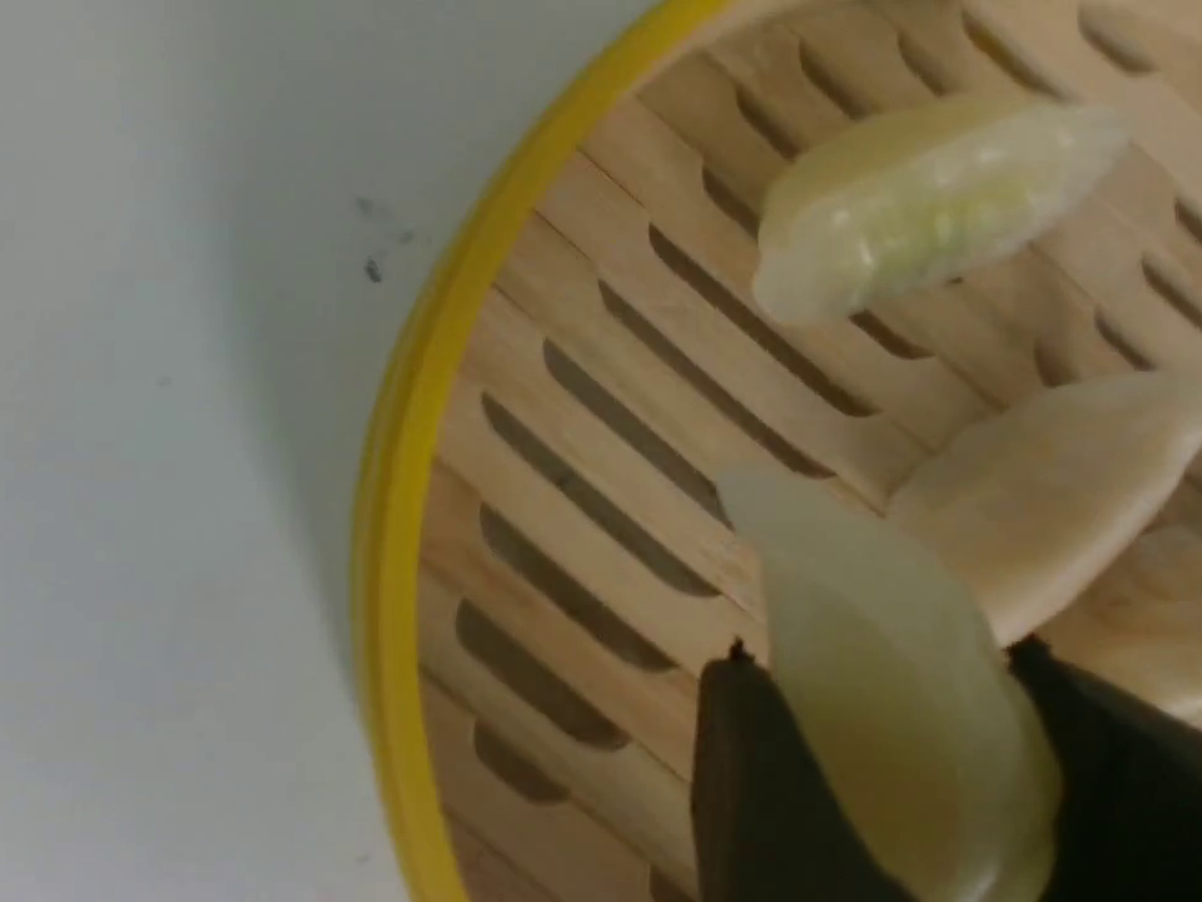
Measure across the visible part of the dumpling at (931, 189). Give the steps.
True size ~ 2.8 cm
Edges: (903, 112), (962, 271)
Size in pixels = sqrt((962 - 903)**2 + (271 - 112)**2) = 170 px
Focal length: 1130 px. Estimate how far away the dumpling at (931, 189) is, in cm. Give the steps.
Depth = focal length * true size / size in pixels = 1130 * 2.8 / 170 = 18.6 cm
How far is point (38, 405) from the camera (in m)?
0.20
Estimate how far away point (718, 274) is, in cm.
18.2
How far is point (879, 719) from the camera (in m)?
0.10
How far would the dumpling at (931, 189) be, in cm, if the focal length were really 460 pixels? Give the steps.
Depth = focal length * true size / size in pixels = 460 * 2.8 / 170 = 7.6 cm
